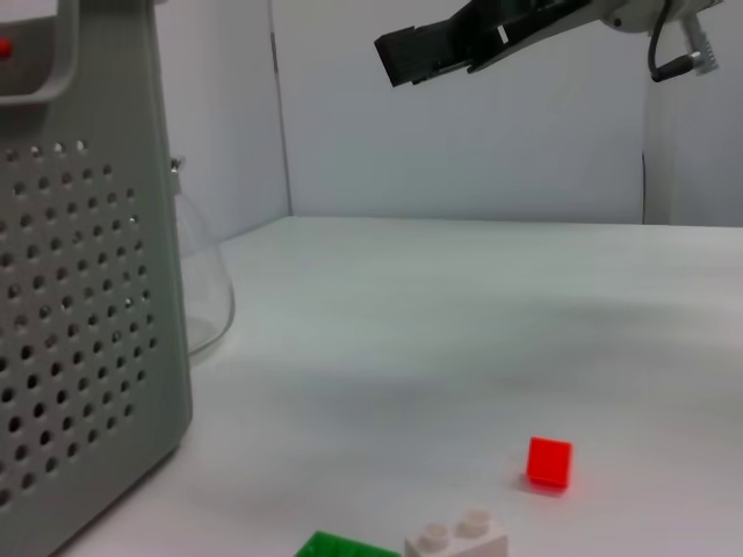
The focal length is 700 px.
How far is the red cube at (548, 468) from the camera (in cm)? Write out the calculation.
Actual size ≈ 1.8 cm
Edge pixels: (546, 485), (552, 440)
Size in the image = sqrt((552 - 546)^2 + (485 - 440)^2) = 45 px
Depth = focal length * actual size / size in the image = 700 * 1.8 / 45 = 28.0 cm
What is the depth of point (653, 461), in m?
0.296
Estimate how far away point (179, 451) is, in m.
0.325
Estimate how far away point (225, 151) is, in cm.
73.7
